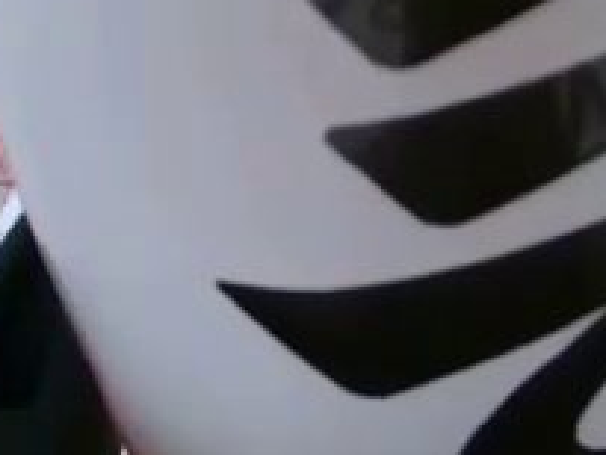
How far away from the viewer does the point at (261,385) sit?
6.9 centimetres
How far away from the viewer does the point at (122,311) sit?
7.1 centimetres
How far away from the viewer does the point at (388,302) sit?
6.2 centimetres
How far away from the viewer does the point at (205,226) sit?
6.2 centimetres
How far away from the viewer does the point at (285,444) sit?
7.2 centimetres
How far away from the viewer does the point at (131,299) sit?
7.0 centimetres
